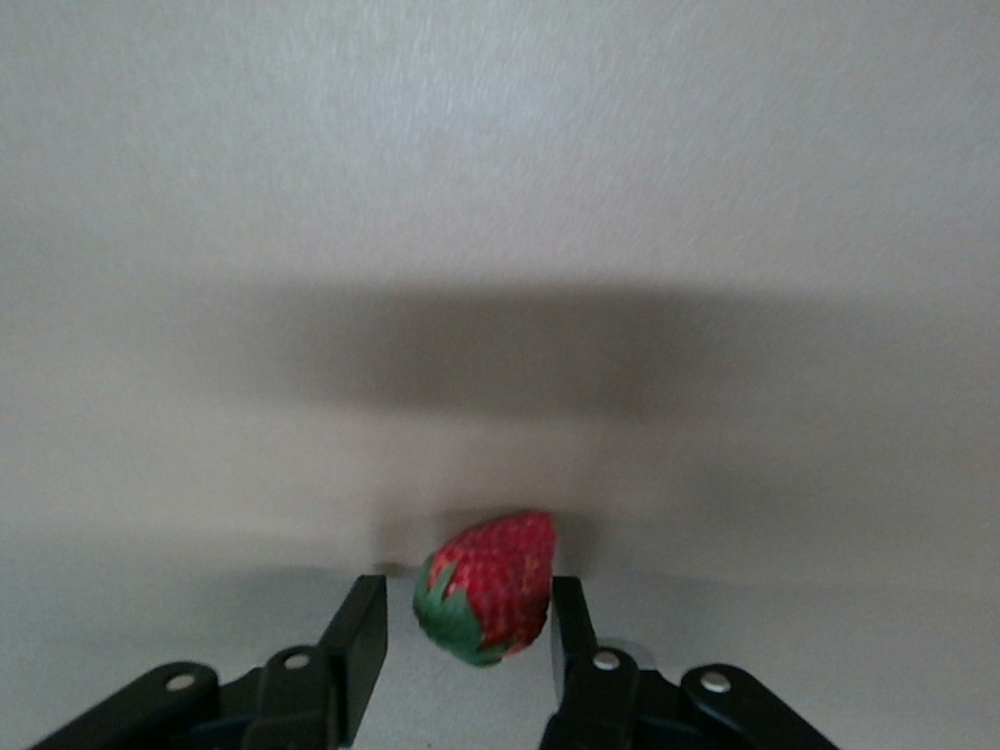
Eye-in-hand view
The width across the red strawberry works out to 30 millimeters.
